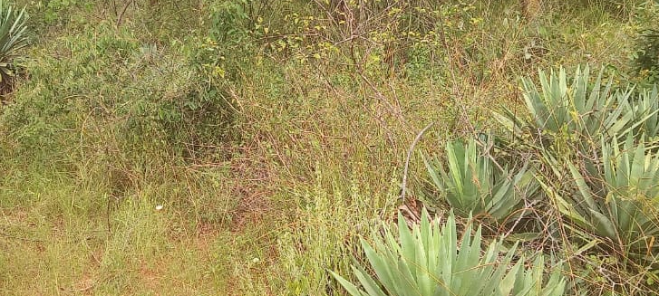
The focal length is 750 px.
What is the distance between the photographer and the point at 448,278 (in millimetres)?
2640

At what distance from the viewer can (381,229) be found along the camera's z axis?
3.43m

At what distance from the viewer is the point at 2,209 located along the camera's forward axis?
5131mm

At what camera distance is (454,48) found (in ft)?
17.4

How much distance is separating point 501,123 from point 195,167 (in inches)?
85.4

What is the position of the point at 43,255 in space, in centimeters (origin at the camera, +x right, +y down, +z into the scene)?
(-172, 65, 451)

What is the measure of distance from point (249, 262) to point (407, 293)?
4.30 feet

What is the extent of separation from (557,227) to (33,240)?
3.22 metres

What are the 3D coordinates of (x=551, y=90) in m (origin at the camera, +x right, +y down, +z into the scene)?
(1.18, -0.31, 4.04)

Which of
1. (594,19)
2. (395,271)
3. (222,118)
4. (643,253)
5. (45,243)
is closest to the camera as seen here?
(395,271)

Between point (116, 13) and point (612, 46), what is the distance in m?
5.01

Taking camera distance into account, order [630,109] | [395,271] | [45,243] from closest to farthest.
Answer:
[395,271], [630,109], [45,243]

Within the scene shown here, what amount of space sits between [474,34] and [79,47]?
309 cm

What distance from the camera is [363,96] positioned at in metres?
4.56

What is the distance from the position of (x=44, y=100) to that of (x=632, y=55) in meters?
4.33

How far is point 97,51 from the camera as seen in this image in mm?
5761

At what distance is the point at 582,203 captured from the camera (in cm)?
331

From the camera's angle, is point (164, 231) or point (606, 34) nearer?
point (164, 231)

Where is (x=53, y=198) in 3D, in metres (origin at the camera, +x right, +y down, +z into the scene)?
(-1.93, 0.35, 5.21)

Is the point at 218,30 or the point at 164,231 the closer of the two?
the point at 164,231

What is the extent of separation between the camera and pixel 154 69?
5.66m

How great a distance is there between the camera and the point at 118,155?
5436 millimetres

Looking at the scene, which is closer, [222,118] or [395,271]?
[395,271]
